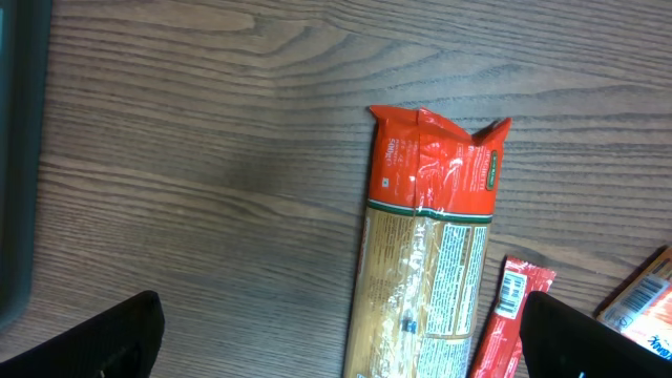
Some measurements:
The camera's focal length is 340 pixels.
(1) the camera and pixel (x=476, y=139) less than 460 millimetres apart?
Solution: Yes
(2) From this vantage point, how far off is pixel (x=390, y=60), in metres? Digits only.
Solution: 0.24
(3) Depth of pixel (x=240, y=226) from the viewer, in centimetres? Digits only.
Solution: 25
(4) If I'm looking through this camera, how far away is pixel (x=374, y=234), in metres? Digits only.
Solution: 0.22
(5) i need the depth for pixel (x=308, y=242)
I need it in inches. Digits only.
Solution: 10
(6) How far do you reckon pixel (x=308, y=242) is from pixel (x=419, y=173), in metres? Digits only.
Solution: 0.10
